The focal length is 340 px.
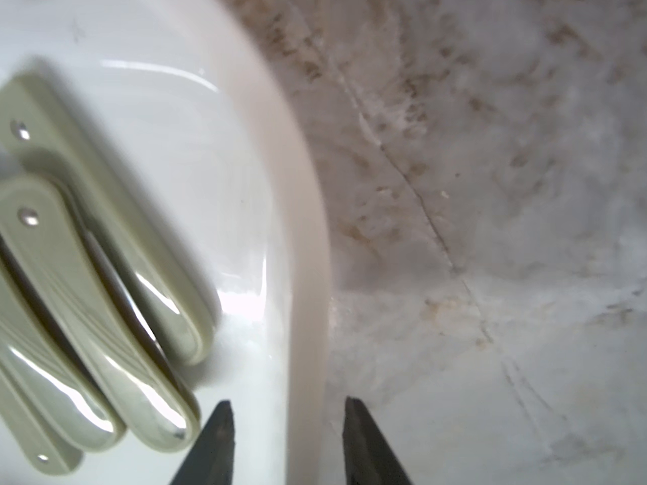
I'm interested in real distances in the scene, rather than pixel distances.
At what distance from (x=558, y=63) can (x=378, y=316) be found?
0.09 m

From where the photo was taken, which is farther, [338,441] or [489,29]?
[338,441]

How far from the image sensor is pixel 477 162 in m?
0.11

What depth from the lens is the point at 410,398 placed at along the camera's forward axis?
143 mm

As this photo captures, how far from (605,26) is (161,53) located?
12.2 cm

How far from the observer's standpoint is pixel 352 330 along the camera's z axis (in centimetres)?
13.0

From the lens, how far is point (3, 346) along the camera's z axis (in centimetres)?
11.2

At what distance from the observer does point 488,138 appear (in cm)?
10.6

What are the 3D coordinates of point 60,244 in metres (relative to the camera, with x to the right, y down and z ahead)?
(-0.081, 0.001, 0.097)

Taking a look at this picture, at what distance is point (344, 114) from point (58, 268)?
0.10m

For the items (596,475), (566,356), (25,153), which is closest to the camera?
(25,153)

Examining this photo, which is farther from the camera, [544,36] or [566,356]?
[566,356]

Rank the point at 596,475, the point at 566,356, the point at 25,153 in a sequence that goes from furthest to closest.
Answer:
the point at 596,475 → the point at 566,356 → the point at 25,153

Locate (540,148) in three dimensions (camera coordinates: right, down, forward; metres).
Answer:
(0.065, -0.027, 0.108)

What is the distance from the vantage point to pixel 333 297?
12.5 cm

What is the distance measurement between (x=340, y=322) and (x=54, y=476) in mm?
156

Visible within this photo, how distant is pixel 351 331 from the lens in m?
0.13

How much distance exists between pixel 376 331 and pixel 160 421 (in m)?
0.08

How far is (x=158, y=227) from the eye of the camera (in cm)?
11.2

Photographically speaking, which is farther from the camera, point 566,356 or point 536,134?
point 566,356

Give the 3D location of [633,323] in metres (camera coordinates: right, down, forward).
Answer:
(0.107, 0.026, 0.131)

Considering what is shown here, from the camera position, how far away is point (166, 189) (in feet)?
0.35
